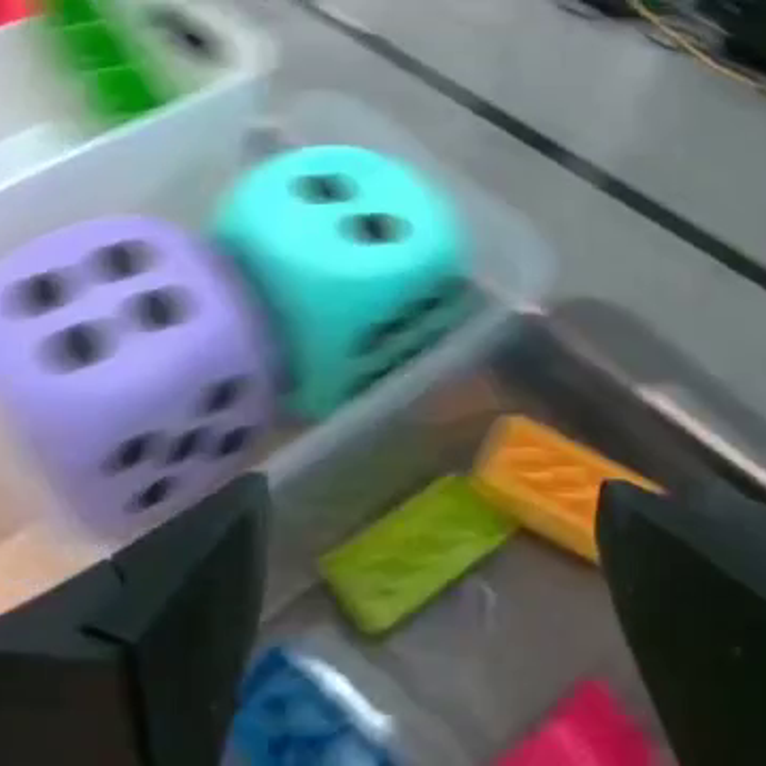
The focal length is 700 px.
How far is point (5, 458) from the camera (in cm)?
27.3
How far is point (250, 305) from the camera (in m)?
0.24
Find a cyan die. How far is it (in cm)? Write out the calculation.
Location: (339, 226)
Opposite edges: (264, 301), (458, 220)
Span in the image = √((458 − 264)² + (301 − 220)²) = 210 px
True span ≈ 7.9 cm
Distance from the camera = focal length × true span / span in the image = 700 × 7.9 / 210 = 26.3 cm
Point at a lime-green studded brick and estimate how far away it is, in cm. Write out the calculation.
Location: (443, 530)
Opposite edges: (341, 601), (486, 505)
Span in the image = √((486 − 341)² + (601 − 505)²) = 174 px
True span ≈ 6.7 cm
Distance from the camera = focal length × true span / span in the image = 700 × 6.7 / 174 = 27.0 cm
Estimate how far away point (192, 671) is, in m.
0.07
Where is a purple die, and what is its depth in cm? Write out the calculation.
Location: (111, 337)
Opposite edges: (19, 433), (237, 288)
Span in the image = √((237 − 19)² + (433 − 288)²) = 262 px
True span ≈ 7.8 cm
Distance from the camera = focal length × true span / span in the image = 700 × 7.8 / 262 = 20.8 cm
